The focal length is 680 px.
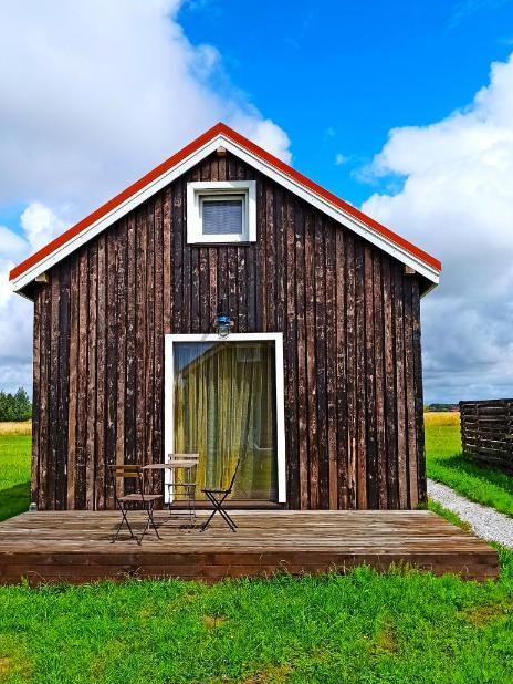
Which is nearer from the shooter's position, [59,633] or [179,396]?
[59,633]

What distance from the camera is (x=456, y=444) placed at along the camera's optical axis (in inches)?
1125

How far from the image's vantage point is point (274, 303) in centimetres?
1023

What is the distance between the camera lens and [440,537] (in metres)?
7.82

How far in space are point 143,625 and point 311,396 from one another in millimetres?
5058

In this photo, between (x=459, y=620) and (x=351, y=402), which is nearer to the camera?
(x=459, y=620)

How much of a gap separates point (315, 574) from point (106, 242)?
581 centimetres

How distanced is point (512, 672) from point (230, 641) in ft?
6.56

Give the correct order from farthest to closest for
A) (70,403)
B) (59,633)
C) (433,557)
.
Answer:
(70,403) > (433,557) > (59,633)

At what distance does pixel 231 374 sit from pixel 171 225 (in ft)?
8.11

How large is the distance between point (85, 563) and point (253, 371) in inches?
168

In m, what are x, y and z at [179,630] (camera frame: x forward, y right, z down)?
(5.46, -0.62, 2.31)

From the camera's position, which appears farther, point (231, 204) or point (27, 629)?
point (231, 204)

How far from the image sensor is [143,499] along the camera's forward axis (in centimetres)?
771

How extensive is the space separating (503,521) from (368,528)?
331 cm

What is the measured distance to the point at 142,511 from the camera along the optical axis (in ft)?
31.9

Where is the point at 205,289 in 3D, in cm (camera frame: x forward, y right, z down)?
(1023, -79, -80)

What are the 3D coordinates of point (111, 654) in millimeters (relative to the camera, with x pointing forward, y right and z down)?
(5018, -1081, 2312)

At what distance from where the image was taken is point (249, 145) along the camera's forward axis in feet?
33.5

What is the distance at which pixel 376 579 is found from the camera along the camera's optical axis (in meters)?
6.74

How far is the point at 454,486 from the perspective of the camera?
14.8m

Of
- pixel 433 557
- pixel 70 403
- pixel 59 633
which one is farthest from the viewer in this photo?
pixel 70 403

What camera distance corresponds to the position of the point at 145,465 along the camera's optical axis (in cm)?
972
